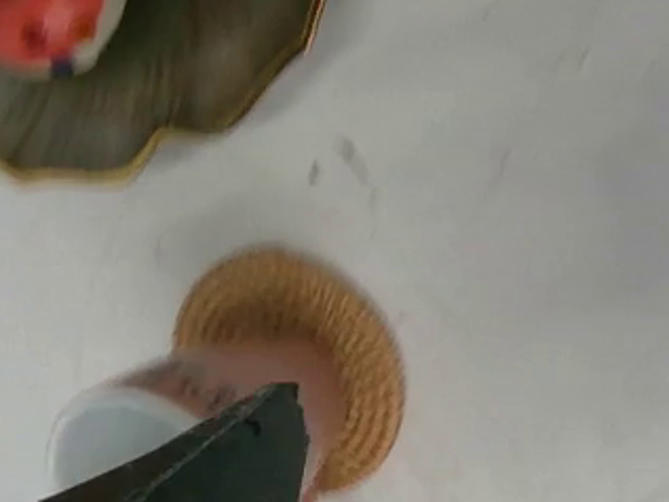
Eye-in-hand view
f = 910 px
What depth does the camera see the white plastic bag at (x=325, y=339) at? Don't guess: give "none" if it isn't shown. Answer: none
